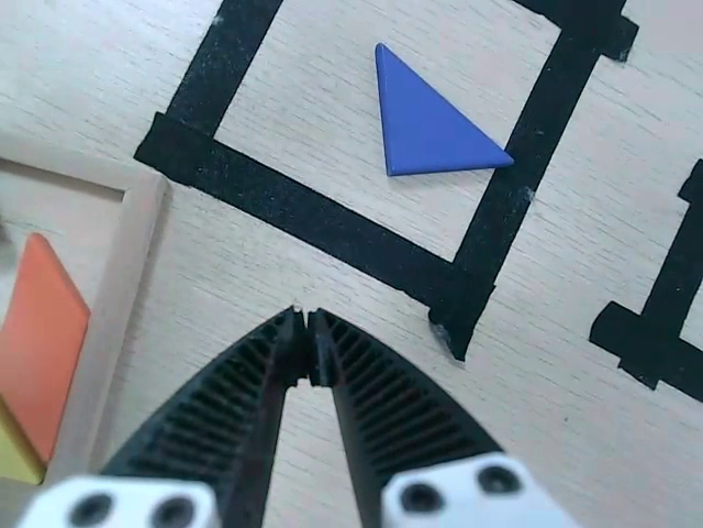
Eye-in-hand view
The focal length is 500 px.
* **estimated depth of the taped square seen at (296,208) (mm):** 184
* **pixel (24,88) camera range (mm):** 174
* **camera-to-pixel (299,487) distance (mm):** 182
* **farther item, pixel (493,381) vs pixel (377,475):** pixel (493,381)
* **depth to the dark blue triangle seen at (428,122) (mm):** 182
* **pixel (349,99) depth estimate (mm):** 187
* **viewer distance to pixel (352,260) (mm):** 186
